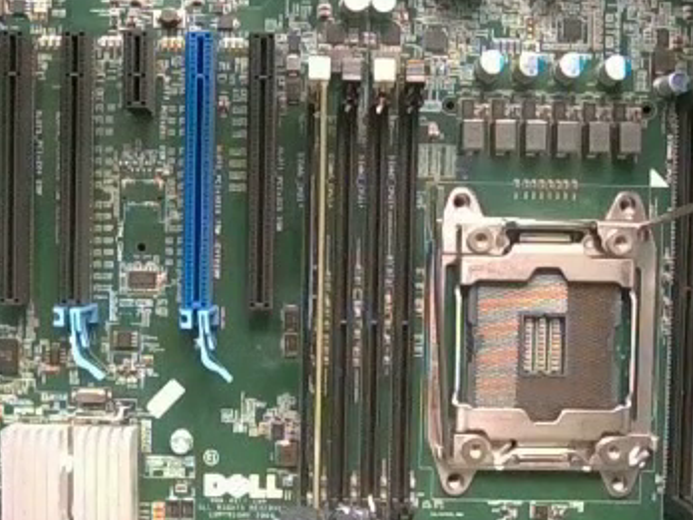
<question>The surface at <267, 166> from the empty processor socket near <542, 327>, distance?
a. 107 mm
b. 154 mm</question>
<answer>a</answer>
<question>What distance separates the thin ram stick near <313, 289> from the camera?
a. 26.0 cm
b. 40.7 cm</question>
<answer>a</answer>
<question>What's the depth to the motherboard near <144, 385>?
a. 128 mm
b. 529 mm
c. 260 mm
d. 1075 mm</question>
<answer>c</answer>
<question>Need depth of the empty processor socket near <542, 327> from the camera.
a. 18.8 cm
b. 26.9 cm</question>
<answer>b</answer>
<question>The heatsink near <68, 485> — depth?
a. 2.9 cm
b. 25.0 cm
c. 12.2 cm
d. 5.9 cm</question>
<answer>b</answer>
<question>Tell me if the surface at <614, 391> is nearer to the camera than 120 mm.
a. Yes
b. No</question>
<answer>b</answer>
